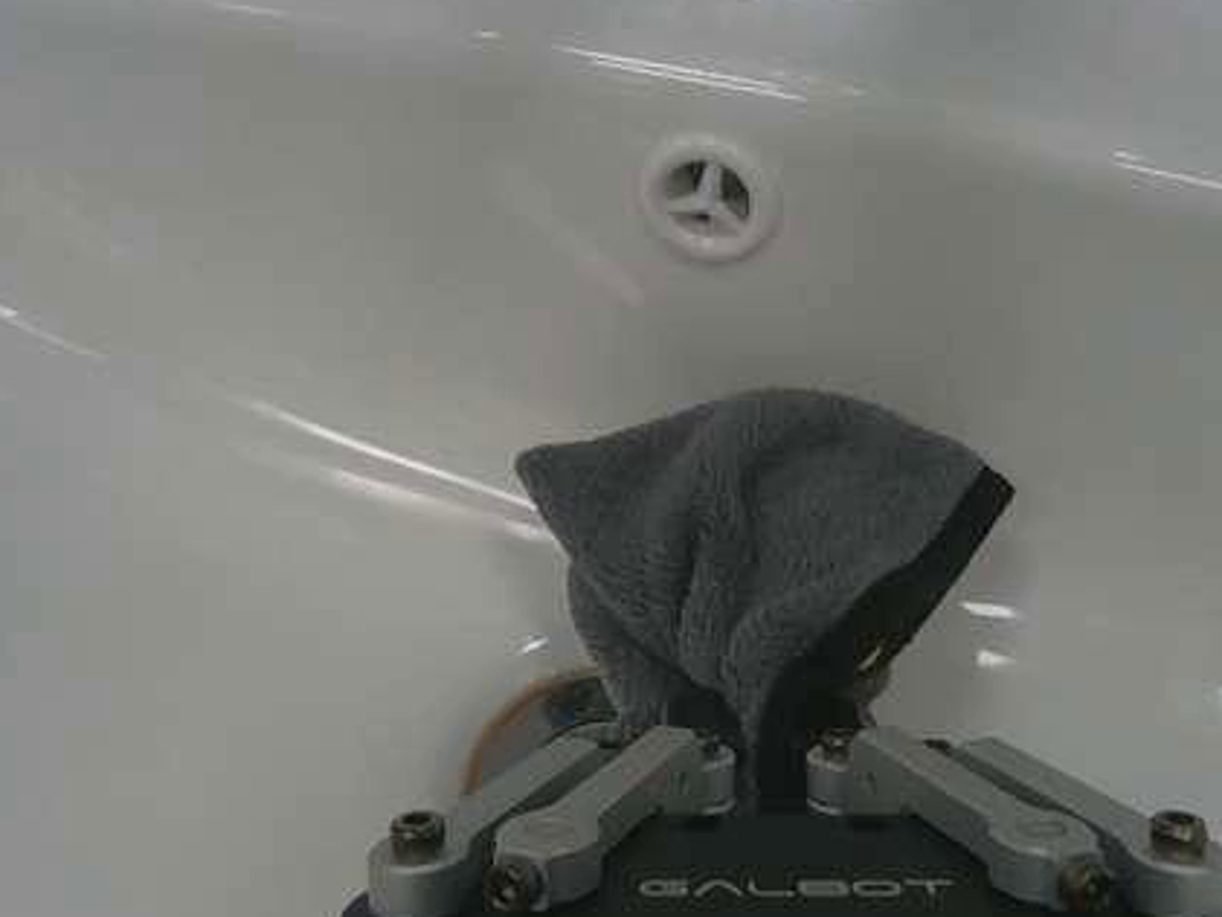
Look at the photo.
Can I get the width of the round drain? 27 millimeters
How long do you think the dark grey towel is? It comes to about 81 millimeters.
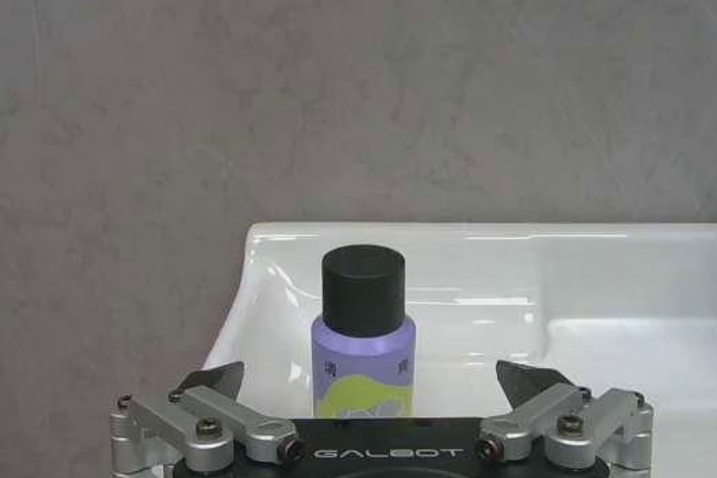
Can I get the width of the black cap? 31 millimeters
